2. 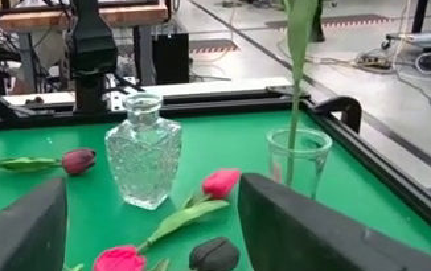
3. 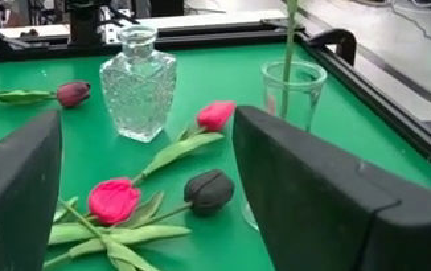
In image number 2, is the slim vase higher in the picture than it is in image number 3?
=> No
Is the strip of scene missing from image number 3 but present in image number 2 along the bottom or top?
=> Top
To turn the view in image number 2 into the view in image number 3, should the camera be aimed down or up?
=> Down
